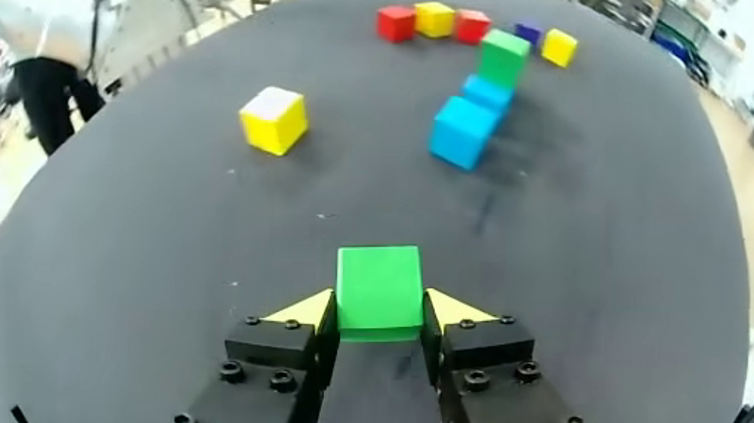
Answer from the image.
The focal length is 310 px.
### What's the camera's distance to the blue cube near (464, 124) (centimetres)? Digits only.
17.8

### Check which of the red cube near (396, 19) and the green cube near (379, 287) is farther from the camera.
red cube

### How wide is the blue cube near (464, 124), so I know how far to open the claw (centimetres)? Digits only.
3.3

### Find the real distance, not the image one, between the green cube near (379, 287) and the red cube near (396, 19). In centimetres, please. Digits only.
26.4

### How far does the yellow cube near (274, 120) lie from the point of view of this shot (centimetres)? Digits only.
17.4

